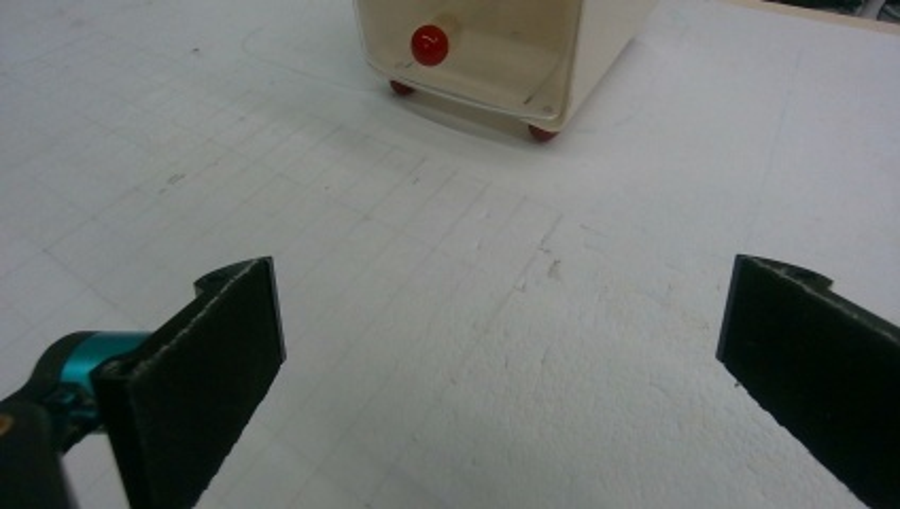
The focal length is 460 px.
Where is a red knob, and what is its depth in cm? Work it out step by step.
Position in the image: (429, 43)
Edge pixels: (410, 45), (448, 45)
Span in pixels = 448 - 410 = 38 px
True span: about 1.7 cm
Depth = focal length * true span / span in pixels = 460 * 1.7 / 38 = 20.6 cm
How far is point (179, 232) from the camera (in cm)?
21.4
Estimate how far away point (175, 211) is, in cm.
22.3
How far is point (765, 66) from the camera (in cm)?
28.5
